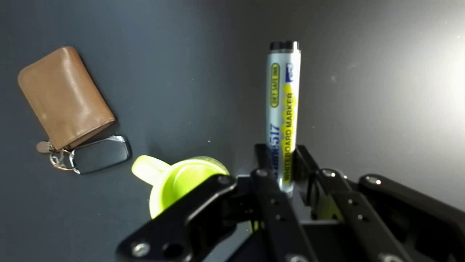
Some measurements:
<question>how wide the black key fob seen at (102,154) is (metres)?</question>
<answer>0.035</answer>
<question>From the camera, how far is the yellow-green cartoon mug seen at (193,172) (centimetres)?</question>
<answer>34.9</answer>
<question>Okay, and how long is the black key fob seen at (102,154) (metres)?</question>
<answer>0.075</answer>
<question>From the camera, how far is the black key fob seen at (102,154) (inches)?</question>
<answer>13.4</answer>
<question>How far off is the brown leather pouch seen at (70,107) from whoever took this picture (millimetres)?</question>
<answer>325</answer>
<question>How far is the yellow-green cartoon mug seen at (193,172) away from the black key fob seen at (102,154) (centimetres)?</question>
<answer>11.7</answer>
